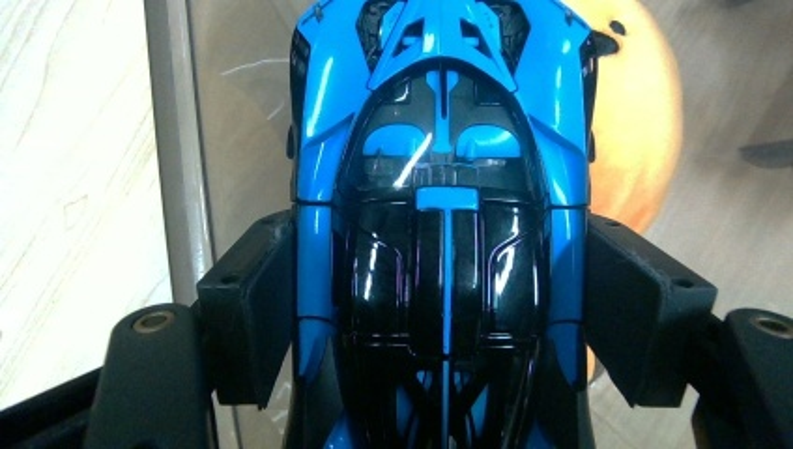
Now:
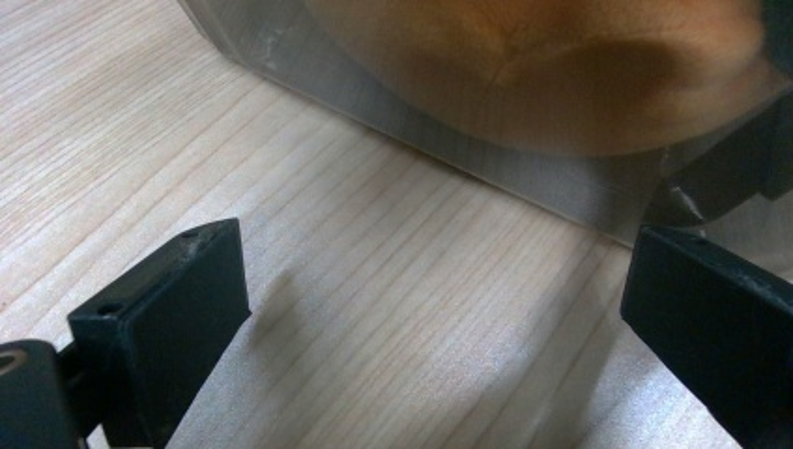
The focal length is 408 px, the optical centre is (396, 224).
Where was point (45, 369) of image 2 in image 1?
on the gripper
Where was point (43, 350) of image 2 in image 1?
on the gripper
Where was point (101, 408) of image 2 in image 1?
on the gripper
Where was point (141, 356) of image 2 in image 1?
on the gripper
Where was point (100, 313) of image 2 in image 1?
on the gripper
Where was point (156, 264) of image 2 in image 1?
on the gripper
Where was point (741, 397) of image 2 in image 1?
on the gripper
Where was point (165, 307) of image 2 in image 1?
on the gripper
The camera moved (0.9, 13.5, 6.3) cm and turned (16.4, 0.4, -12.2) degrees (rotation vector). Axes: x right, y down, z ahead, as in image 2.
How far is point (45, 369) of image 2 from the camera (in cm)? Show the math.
Same point in image 1: it moves with the camera, so can't triangulate
Depth ≈ 5.3 cm
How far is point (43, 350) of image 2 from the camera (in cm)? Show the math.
Same point in image 1: it moves with the camera, so can't triangulate
Depth ≈ 5.6 cm
